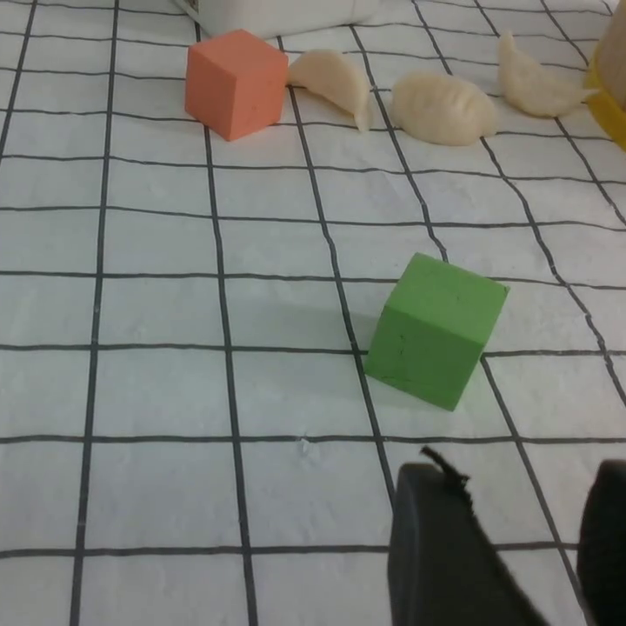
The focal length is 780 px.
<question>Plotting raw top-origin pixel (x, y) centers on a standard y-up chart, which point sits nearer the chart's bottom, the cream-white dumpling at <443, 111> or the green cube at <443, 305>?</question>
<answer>The cream-white dumpling.</answer>
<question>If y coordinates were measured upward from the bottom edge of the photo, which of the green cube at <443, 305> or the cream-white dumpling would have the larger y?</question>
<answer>The cream-white dumpling.</answer>
